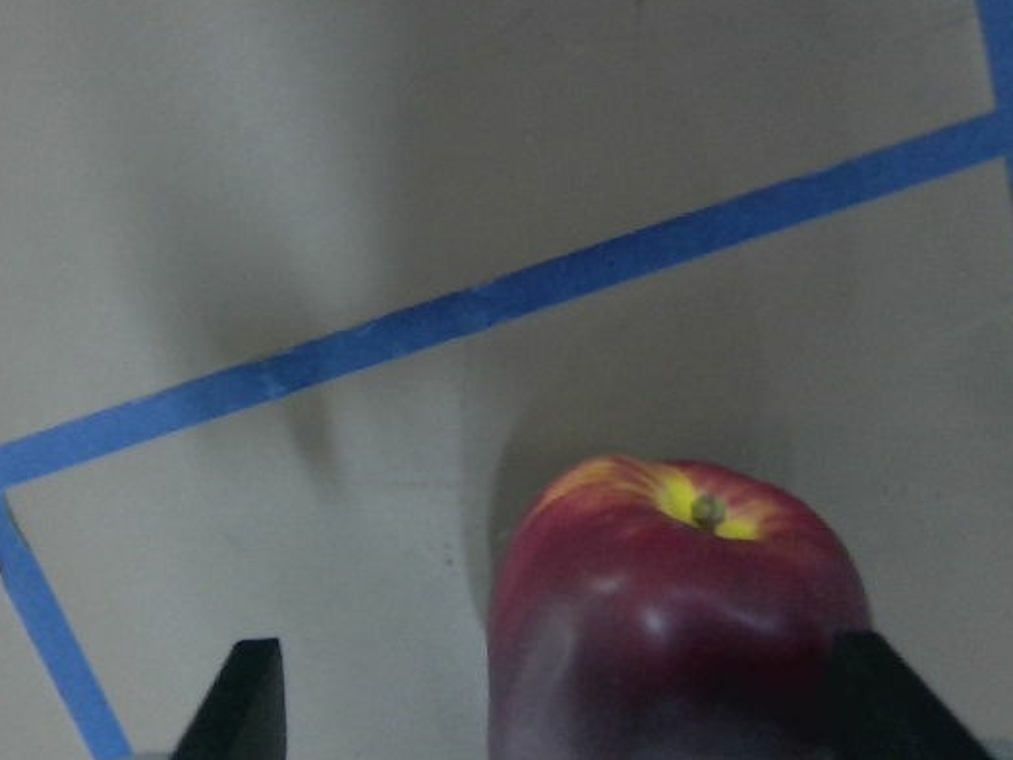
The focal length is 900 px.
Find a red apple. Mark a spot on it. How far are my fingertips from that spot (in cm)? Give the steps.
Where the fingertips would meet: pixel (550, 655), depth ≈ 16.0 cm
Red apple: pixel (675, 596), depth ≈ 14.6 cm
Forward = object depth - fingertip depth = 14.6 - 16.0 = -1.4 cm
Right of the fingertips ≈ 1.9 cm
Down from the fingertips ≈ -1.5 cm
Distance = sqrt(forward^2 + right^2 + down^2) = sqrt((-1.4)^2 + 1.9^2 + (-1.5)^2) = 2.8 cm
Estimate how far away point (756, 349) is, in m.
0.196
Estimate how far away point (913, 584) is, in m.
0.213
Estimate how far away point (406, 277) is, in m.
0.189
